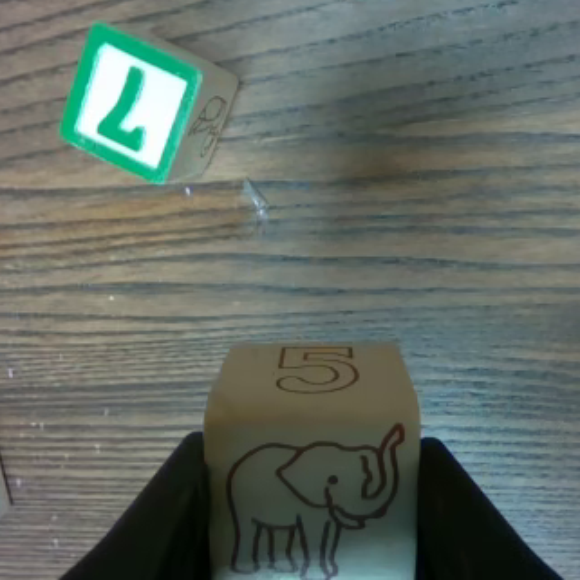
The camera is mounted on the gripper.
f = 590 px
How wide is the green-faced cube at 150,98, so I know how far to open the claw? Answer in a sentence.
The green-faced cube at 150,98 measures 3.7 cm across.

What distance separates the green-faced cube at 150,98 from the camera? Answer in a sentence.
Relative to the camera, the green-faced cube at 150,98 sits at a depth of 13.8 cm.

